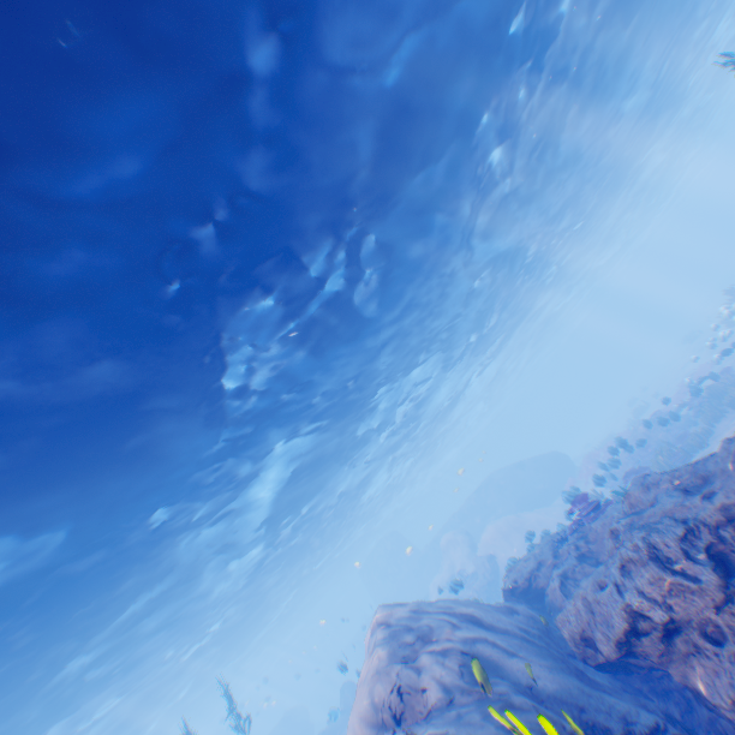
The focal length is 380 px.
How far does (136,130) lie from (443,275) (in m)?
13.2

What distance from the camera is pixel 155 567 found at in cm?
1526

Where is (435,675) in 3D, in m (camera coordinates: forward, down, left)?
(6.83, 5.42, -1.20)

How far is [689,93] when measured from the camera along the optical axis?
2696 cm

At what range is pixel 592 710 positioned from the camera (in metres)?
5.99

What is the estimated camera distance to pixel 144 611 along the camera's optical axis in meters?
17.1

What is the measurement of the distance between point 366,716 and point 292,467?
12532 millimetres

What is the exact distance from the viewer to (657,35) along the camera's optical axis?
1709 cm

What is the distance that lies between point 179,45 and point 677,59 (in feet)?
91.6

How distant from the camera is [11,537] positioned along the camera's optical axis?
9.22 meters

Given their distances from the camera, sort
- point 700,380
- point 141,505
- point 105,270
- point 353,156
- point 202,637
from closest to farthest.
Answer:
point 105,270
point 353,156
point 141,505
point 700,380
point 202,637

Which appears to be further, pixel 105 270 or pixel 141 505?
pixel 141 505

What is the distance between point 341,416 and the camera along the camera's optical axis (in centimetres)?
1899

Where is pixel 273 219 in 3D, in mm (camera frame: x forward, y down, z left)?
(8729, -3389, 2147)

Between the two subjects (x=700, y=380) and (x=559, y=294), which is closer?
(x=700, y=380)

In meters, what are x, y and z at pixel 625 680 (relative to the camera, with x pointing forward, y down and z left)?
(7.60, 6.13, -5.05)

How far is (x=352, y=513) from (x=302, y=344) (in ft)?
88.3

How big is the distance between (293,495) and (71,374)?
1536 centimetres

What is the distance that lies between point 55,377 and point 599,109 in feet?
76.3

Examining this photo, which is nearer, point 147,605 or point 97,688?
point 147,605

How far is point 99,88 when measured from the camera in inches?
209

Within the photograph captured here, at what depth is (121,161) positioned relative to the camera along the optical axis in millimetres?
6022

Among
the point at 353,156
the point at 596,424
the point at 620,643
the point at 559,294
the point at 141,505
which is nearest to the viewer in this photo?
the point at 620,643
